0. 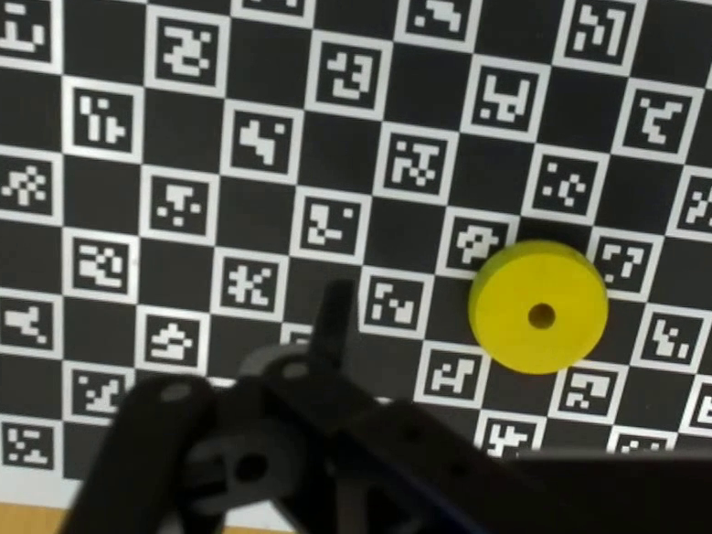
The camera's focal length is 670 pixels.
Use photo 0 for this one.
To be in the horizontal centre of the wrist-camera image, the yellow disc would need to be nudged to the left.
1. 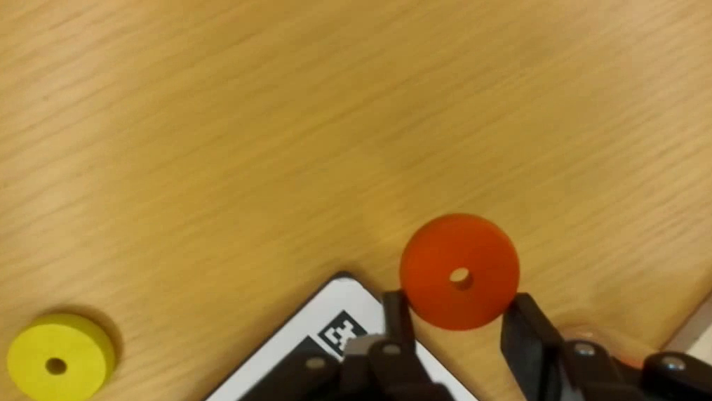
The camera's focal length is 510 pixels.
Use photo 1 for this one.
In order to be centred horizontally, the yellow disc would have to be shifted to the right.
